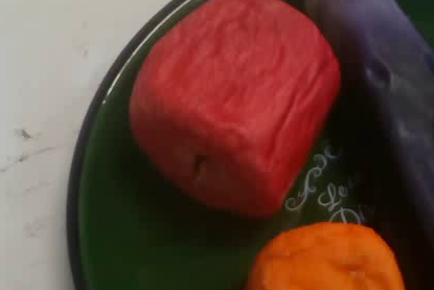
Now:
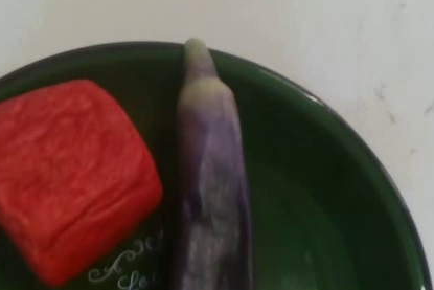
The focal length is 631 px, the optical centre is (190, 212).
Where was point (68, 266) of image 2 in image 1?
[289, 172]
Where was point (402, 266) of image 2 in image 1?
out of view
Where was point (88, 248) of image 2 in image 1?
[302, 146]
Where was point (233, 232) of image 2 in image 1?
[431, 82]
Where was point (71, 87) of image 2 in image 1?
[216, 0]
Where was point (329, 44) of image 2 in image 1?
out of view
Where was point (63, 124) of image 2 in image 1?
[229, 31]
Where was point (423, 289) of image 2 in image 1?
out of view
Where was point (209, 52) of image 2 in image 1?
out of view
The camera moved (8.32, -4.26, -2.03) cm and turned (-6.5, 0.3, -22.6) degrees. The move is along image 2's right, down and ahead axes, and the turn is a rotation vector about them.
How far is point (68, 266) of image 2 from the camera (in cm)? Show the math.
Match in image 1: (289, 172)
Lens distortion: small
Without the rotation = (289, 172) rotated by (6.5, -0.3, 22.6) degrees = (309, 142)
Shift in x = 309 − 68 = 241 px
Pixels from centre = 309 − 190 = 119 px
Depth = (focal length × move right − pixels from centre × move ahead) / shift = (631 × 8.32 − 119 × (-2.03)) / 241 = (5249.92 − (-241.57)) / 241 = 5491.49 / 241 = 22.8 cm
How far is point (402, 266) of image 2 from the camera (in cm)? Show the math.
Match in image 1: out of view, so can't triangulate
Depth ≈ 25.5 cm
